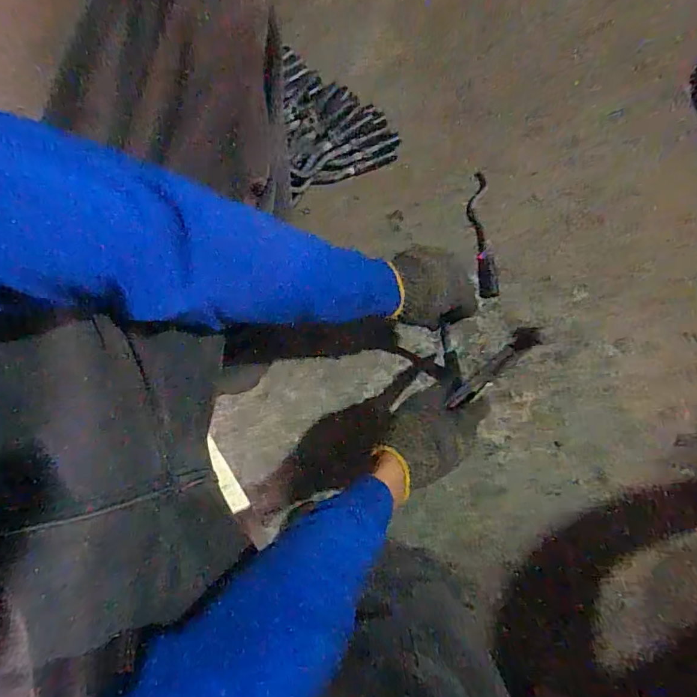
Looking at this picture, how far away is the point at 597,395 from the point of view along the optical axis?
71.3 centimetres

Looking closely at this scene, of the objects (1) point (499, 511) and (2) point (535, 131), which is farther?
(2) point (535, 131)

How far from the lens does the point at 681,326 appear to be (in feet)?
2.417

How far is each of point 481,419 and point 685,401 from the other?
0.315 meters

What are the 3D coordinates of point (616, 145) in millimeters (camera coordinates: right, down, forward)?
(444, -336, 771)

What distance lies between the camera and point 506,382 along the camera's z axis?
0.706 metres

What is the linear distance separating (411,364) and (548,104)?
0.496 meters

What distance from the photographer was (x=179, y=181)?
0.958 feet

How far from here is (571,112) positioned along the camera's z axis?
78.0cm

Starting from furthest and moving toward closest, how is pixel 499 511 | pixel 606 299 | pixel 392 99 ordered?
pixel 392 99, pixel 606 299, pixel 499 511

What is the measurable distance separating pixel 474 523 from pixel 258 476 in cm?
32.0

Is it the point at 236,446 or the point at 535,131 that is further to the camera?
the point at 535,131

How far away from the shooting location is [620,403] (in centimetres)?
71.3

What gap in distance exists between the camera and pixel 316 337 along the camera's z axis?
724mm

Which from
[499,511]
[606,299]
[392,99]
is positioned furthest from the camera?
[392,99]

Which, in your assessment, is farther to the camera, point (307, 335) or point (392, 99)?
point (392, 99)

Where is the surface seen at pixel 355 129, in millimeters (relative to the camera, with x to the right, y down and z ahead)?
(11, -353, 745)

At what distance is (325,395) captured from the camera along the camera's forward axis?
2.348ft

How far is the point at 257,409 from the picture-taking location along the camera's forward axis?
0.706 metres

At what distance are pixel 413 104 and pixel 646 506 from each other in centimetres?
75.6

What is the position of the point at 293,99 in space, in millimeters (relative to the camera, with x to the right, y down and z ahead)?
(-91, -411, 763)

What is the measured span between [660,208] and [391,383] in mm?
527

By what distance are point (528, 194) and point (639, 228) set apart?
0.185m
